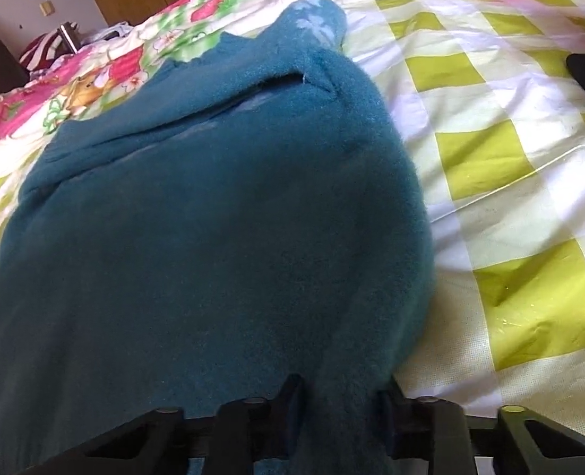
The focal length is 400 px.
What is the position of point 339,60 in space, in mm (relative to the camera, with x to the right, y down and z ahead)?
(32, -135, 280)

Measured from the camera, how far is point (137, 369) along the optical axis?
191 mm

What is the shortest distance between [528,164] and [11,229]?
0.479 m

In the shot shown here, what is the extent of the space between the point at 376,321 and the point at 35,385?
224 mm

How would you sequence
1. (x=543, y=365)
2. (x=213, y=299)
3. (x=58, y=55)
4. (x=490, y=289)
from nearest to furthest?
1. (x=543, y=365)
2. (x=490, y=289)
3. (x=213, y=299)
4. (x=58, y=55)

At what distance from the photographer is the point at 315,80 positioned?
0.980 ft

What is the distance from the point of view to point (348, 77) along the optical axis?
268 mm

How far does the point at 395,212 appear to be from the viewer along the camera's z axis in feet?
0.596

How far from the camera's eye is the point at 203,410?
0.147 m

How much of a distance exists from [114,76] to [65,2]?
180.6cm

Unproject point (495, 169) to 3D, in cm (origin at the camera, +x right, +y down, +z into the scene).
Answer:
(11.5, -4.2, 20.7)

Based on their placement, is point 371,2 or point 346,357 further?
point 371,2

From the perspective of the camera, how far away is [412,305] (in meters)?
0.148

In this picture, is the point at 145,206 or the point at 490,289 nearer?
the point at 490,289

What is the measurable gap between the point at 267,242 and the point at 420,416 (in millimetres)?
142

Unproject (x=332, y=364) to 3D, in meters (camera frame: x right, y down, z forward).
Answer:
(0.013, 0.042, 0.127)

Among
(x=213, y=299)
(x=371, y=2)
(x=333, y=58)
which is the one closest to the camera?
(x=213, y=299)

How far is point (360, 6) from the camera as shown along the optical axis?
443mm

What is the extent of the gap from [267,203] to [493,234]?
5.14 inches

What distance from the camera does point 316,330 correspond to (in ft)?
0.541

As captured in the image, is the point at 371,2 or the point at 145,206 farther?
the point at 371,2

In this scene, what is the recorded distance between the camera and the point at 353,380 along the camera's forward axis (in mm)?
119

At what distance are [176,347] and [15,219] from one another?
0.321 m
